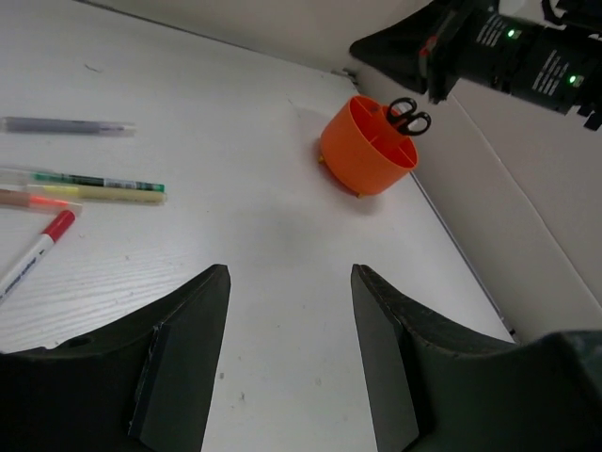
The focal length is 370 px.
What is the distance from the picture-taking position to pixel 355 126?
20.88 inches

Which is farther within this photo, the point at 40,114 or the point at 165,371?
the point at 40,114

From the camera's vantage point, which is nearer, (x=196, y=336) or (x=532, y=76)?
(x=196, y=336)

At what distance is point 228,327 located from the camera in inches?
13.96

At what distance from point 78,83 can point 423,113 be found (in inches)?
17.49

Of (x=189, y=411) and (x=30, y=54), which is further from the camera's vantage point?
(x=30, y=54)

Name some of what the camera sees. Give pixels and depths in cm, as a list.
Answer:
- organiser [362, 155]: 54.0 cm
- pens [94, 190]: 33.7 cm

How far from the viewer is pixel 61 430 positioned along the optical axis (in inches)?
2.06

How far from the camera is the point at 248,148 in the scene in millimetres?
513

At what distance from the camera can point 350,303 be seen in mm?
472

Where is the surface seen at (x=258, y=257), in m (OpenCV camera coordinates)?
(-0.052, 0.030, 0.422)

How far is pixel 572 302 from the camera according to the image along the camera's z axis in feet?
2.221

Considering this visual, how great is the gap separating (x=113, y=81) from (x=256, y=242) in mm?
254

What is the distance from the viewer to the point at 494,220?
751mm

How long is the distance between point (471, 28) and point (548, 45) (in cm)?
6.0

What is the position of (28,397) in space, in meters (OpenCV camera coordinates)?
(-0.035, 0.021, 0.046)

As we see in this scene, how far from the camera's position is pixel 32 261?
282mm

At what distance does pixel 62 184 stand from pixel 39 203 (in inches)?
1.11
